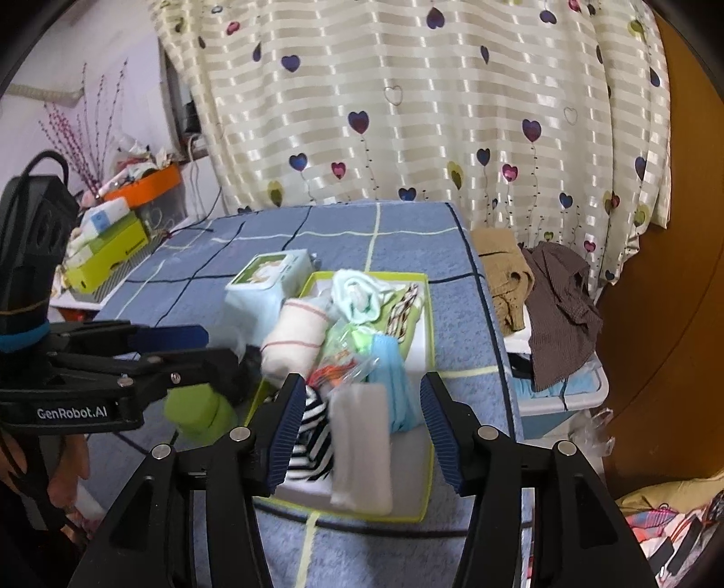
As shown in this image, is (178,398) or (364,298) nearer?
(178,398)

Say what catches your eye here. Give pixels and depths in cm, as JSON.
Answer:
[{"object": "curtain", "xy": [407, 104], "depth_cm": 52.0}, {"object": "flat white cloth", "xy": [360, 452], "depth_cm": 18.0}]

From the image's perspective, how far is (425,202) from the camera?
61.0cm

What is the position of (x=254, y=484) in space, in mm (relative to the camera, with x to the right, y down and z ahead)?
(-30, 50, 63)

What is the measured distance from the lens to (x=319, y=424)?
205mm

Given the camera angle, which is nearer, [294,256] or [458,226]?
[294,256]

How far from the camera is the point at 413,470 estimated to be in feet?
0.641

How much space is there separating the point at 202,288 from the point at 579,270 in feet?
3.252

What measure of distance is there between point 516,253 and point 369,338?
1.530 feet

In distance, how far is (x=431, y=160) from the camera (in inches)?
24.58

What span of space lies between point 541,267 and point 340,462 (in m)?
0.772

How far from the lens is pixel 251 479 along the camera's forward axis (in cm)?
6.3

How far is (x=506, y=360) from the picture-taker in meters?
0.266

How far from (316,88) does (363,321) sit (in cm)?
61.8

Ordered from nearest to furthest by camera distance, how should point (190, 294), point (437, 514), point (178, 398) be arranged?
1. point (437, 514)
2. point (178, 398)
3. point (190, 294)

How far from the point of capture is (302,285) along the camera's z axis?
35.5cm

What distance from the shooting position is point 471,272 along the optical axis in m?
0.375

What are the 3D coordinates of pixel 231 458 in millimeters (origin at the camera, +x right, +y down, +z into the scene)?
(-37, 43, 65)
